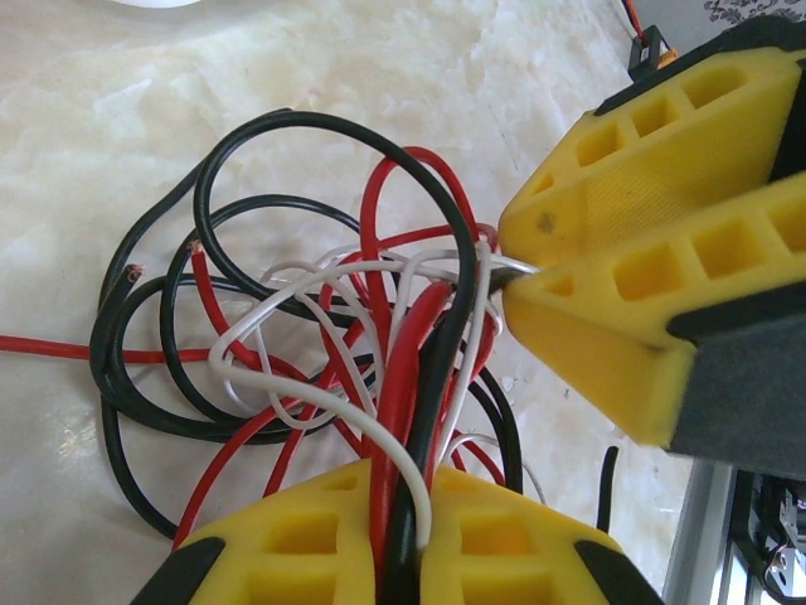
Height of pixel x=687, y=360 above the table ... 4 inches
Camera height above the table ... 5 inches
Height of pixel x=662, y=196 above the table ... 4 inches
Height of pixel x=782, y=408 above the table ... 5 inches
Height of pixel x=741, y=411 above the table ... 4 inches
